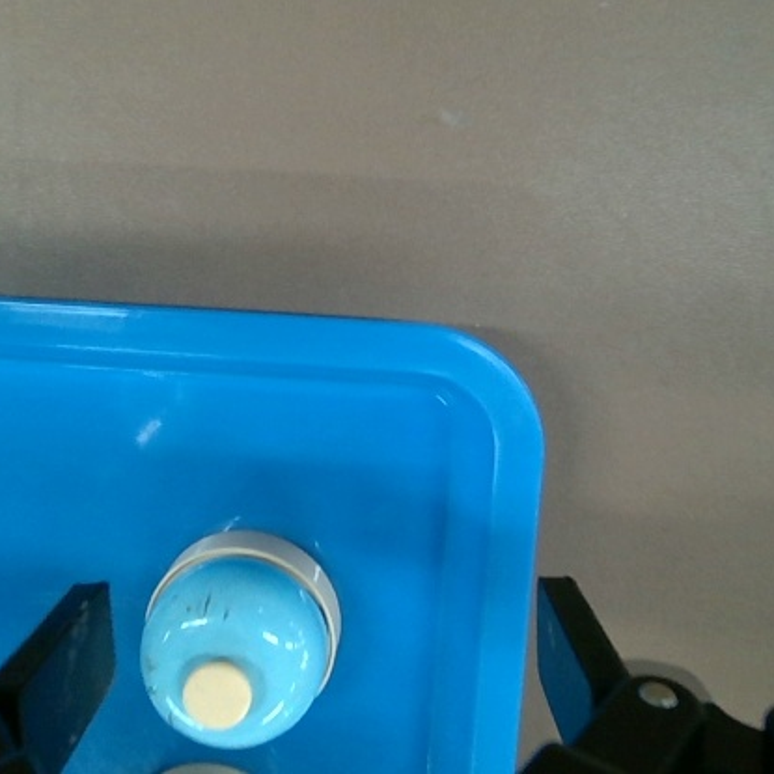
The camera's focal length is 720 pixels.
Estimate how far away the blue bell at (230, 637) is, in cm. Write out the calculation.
Actual size ≈ 6.0 cm
Edges: (146, 621), (334, 658)
Apparent size = √((334 − 146)² + (658 − 621)²) = 192 px
Distance = focal length × actual size ÷ apparent size = 720 × 6.0 ÷ 192 = 22.5 cm
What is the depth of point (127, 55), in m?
0.229
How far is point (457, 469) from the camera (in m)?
0.233
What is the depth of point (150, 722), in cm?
25.7
